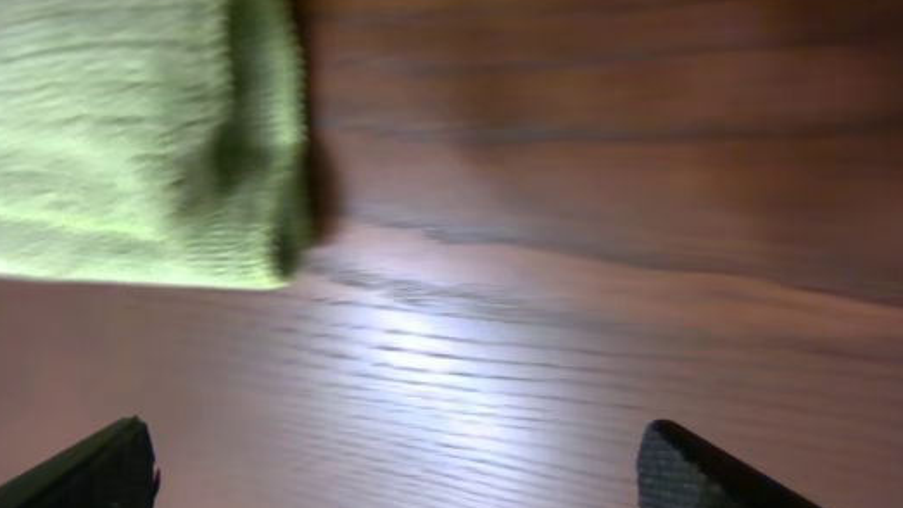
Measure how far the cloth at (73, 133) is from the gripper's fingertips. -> 0.115 meters
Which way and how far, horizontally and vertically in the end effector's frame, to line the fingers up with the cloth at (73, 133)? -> left: 0.081 meters, then up: 0.041 meters
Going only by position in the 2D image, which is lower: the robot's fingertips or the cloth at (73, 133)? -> the robot's fingertips
